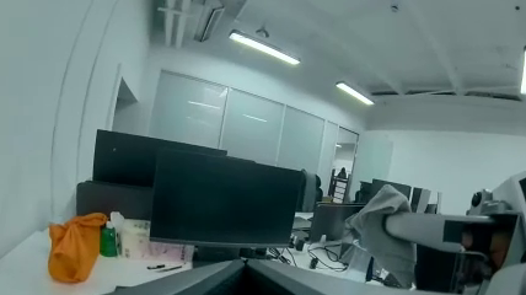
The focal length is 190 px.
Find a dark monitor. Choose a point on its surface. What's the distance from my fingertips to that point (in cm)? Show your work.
Where the fingertips would meet: pixel (255, 257), depth ≈ 11.0 cm
Dark monitor: pixel (208, 202), depth ≈ 62.5 cm
Forward = object depth - fingertip depth = 62.5 - 11.0 = 51.5 cm
Right of the fingertips ≈ -12.5 cm
Down from the fingertips ≈ 5.1 cm
Straight-line distance = √(forward² + right² + down²) = √(51.5² + (-12.5)² + 5.1²) = 53.2 cm
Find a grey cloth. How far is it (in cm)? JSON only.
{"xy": [393, 253], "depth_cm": 14.5}
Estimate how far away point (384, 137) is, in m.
4.106
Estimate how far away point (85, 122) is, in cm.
100.8
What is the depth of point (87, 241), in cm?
49.2
